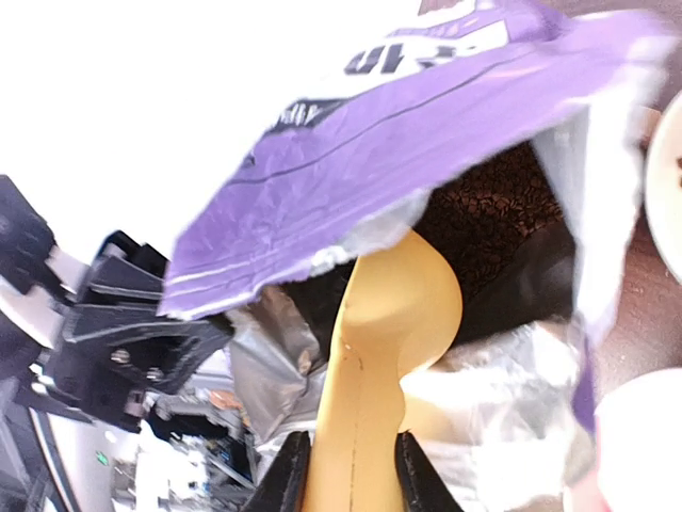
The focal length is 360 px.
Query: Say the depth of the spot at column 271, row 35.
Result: 0.519 meters
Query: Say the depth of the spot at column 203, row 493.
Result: 2.678 meters
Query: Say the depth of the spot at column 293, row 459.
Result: 0.076 meters
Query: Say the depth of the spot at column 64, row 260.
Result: 0.145 meters
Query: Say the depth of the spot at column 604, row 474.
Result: 0.155 meters
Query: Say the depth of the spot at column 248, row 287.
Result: 0.086 meters
